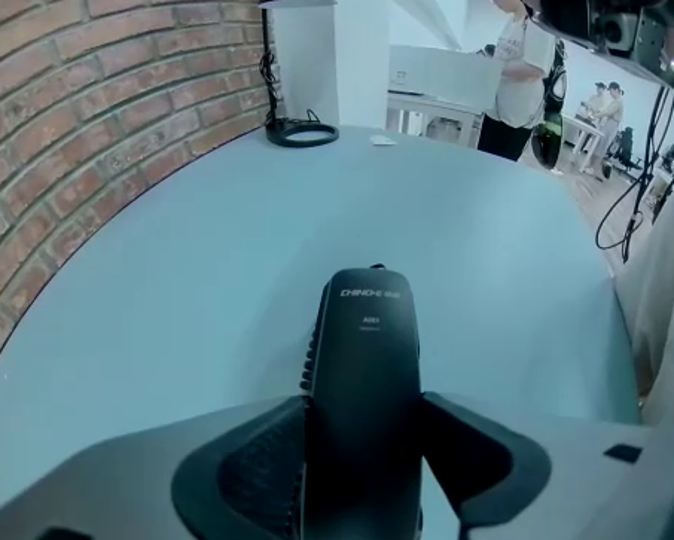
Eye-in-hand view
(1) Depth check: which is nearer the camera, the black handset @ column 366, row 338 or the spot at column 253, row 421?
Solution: the spot at column 253, row 421
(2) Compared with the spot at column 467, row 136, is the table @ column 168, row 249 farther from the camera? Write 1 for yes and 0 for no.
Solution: 0
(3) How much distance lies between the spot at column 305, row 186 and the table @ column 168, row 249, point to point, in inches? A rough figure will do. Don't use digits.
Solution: eight inches
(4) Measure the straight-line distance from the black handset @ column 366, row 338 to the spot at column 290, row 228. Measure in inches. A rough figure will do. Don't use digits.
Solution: seven inches
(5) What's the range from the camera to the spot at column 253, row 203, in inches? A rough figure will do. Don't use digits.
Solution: twelve inches
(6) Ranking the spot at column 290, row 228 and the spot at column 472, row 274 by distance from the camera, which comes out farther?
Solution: the spot at column 290, row 228
